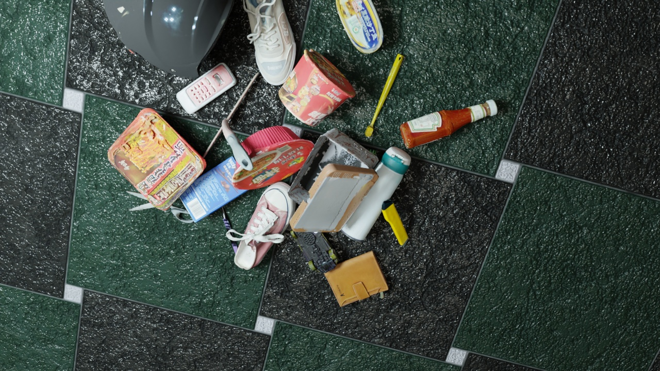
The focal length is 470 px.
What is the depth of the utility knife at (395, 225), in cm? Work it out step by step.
Opposite edges: (384, 201), (404, 245)
Real size across the line of sight ≈ 11.0 cm
Size in the image = √((404 - 384)² + (245 - 201)²) = 48 px
Depth = focal length · real size / size in the image = 470 · 11.0 / 48 = 107.7 cm
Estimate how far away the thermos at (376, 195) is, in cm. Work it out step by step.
Opposite edges: (401, 150), (352, 239)
Real size across the line of sight ≈ 23.0 cm
Size in the image = √((401 - 352)² + (239 - 150)²) = 102 px
Depth = focal length · real size / size in the image = 470 · 23.0 / 102 = 106.0 cm
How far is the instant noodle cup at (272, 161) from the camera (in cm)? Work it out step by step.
Opposite edges: (232, 176), (313, 145)
Real size across the line of sight ≈ 18.8 cm
Size in the image = √((313 - 232)² + (176 - 145)²) = 87 px
Depth = focal length · real size / size in the image = 470 · 18.8 / 87 = 101.6 cm
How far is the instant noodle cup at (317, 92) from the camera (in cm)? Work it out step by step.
Opposite edges: (304, 49), (354, 96)
Real size across the line of sight ≈ 14.2 cm
Size in the image = √((354 - 304)² + (96 - 49)²) = 69 px
Depth = focal length · real size / size in the image = 470 · 14.2 / 69 = 96.7 cm
